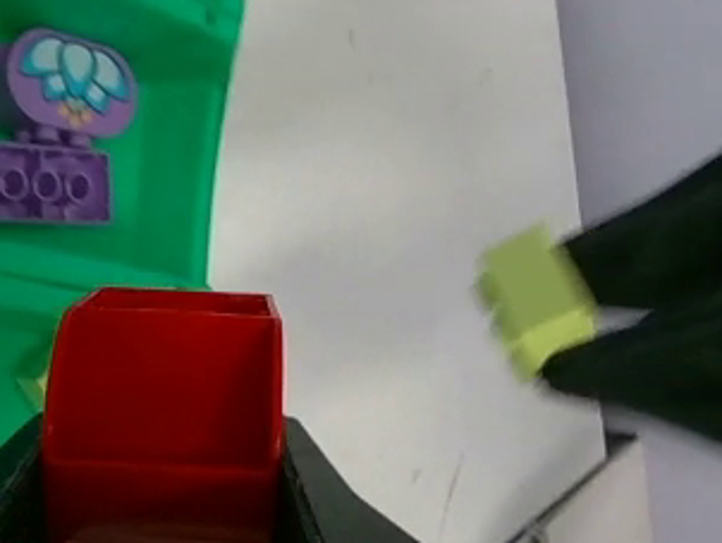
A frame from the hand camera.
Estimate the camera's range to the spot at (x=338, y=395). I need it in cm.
It's roughly 55.4 cm from the lens.
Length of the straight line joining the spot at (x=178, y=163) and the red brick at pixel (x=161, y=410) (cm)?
31.2 cm
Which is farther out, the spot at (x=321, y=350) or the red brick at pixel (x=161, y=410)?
The spot at (x=321, y=350) is further.
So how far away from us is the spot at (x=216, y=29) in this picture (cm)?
Roughly 37.4 cm.
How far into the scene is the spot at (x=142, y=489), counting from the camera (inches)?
I'd estimate 4.6 in.
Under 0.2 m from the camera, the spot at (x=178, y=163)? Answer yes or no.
no
